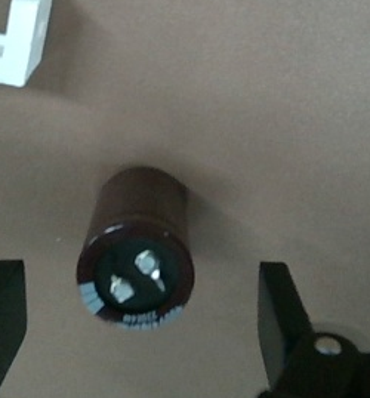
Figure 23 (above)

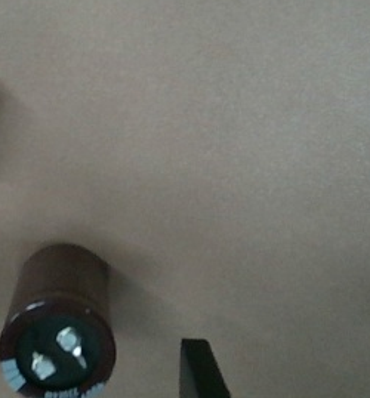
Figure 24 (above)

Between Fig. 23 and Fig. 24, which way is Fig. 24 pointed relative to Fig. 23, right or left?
Right
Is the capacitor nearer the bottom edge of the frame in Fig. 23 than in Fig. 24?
No
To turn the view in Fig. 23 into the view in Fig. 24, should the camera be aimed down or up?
Up
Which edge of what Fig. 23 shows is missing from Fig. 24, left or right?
Left
